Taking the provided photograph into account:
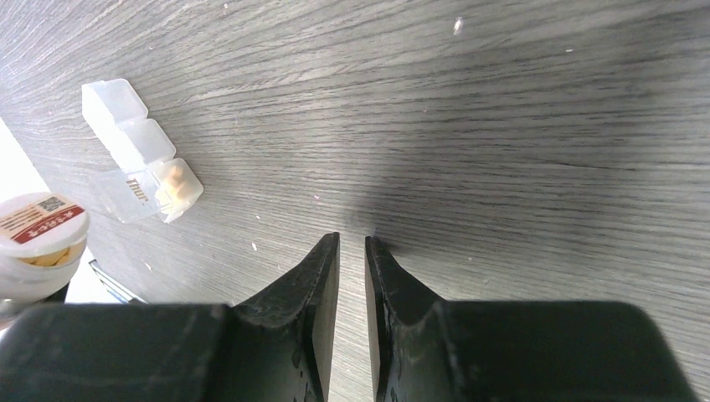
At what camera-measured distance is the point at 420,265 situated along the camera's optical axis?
0.461 feet

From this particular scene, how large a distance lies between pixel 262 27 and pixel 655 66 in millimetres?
117

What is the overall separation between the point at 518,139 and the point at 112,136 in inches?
8.87

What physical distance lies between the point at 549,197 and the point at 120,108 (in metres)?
0.227

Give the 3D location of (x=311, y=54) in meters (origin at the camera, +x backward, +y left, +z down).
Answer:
(-0.123, 0.015, -0.050)

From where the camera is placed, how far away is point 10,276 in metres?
0.173

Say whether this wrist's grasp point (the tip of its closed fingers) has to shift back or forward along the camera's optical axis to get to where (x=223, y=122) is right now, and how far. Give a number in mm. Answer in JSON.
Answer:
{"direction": "forward", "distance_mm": 27}

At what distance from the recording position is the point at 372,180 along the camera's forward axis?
0.441ft

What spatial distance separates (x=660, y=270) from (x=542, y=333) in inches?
3.20

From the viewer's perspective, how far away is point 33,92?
36.1cm

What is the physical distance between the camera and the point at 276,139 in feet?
0.516

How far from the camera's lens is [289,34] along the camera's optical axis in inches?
4.92

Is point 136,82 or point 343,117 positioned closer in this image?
point 343,117

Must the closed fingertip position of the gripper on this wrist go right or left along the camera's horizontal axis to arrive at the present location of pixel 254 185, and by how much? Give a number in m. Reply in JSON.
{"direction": "left", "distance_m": 0.050}

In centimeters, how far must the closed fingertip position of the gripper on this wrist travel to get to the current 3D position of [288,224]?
4.8

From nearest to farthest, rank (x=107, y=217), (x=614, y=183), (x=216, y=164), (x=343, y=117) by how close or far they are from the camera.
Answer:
(x=614, y=183), (x=343, y=117), (x=216, y=164), (x=107, y=217)

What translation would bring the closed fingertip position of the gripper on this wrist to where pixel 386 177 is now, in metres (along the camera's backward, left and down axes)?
(0.020, -0.013, -0.026)

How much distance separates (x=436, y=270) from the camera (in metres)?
0.136

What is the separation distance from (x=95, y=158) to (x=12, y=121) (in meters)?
0.287

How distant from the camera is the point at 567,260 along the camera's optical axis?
0.336 feet

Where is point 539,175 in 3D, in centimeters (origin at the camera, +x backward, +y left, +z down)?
(-9.6, -4.8, -0.7)

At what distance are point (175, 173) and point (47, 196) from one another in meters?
0.061

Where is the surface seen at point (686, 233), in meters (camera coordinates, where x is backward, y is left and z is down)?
(-0.082, -0.075, 0.007)

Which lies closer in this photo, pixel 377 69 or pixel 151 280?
pixel 377 69

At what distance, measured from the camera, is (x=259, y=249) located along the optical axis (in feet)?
0.721

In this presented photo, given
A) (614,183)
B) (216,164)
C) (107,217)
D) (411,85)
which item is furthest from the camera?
(107,217)
